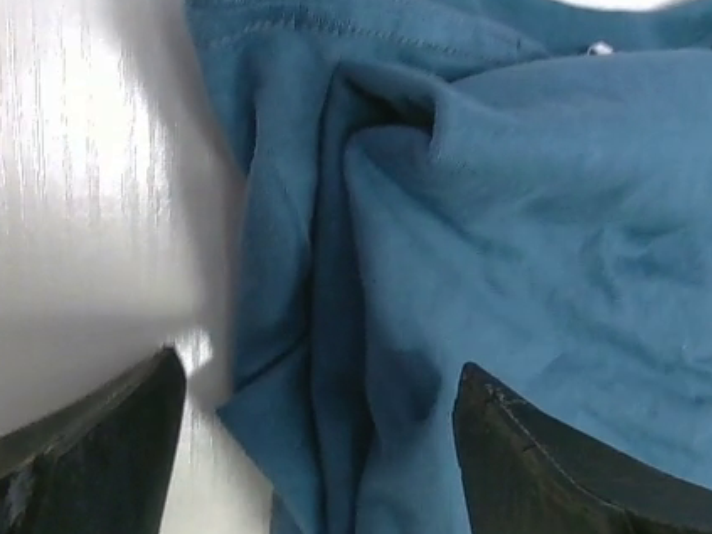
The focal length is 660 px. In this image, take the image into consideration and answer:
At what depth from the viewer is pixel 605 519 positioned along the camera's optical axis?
0.069 m

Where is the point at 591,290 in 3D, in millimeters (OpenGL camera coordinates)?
(72, -7, -203)

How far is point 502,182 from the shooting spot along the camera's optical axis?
141 mm

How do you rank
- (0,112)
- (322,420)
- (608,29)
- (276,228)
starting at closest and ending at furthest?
(0,112)
(276,228)
(322,420)
(608,29)

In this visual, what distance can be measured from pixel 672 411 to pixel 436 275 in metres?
0.130

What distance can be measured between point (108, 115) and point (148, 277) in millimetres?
35

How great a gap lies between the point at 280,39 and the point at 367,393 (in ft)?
0.262

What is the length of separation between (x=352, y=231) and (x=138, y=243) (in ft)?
0.151

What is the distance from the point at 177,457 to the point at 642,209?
5.37 inches

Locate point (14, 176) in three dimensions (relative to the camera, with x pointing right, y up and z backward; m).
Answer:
(-0.064, 0.017, -0.122)

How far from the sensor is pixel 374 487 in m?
0.157

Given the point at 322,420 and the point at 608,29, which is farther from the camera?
the point at 608,29

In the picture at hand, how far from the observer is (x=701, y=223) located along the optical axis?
216mm

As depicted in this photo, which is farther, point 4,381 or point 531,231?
point 531,231

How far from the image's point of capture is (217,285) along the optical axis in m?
0.153

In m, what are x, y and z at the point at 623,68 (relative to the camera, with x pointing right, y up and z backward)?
(0.064, 0.047, -0.161)

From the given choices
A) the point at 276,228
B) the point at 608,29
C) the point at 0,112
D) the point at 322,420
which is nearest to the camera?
the point at 0,112

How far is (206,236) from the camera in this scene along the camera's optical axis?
14.9 centimetres

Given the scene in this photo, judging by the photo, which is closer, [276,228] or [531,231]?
[276,228]

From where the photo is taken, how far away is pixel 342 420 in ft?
0.527

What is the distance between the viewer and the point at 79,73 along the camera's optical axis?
4.92 inches

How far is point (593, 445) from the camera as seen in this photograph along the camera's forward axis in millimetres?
96

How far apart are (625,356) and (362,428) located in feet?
0.345
